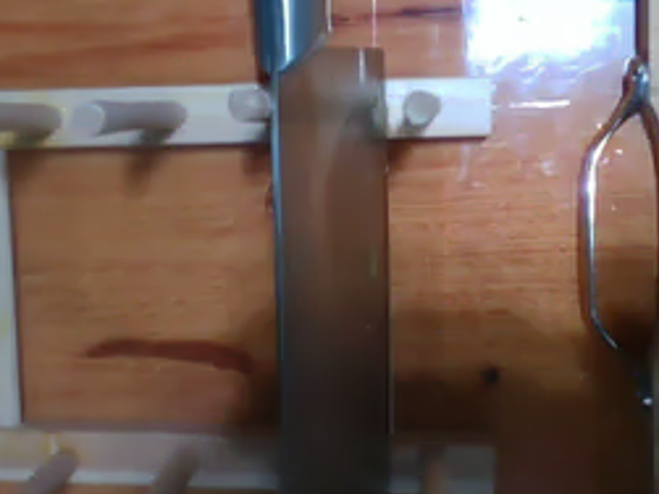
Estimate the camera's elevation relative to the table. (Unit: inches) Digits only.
16.1

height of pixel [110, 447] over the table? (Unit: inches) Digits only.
0.7

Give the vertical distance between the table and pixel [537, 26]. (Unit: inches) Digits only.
0.0

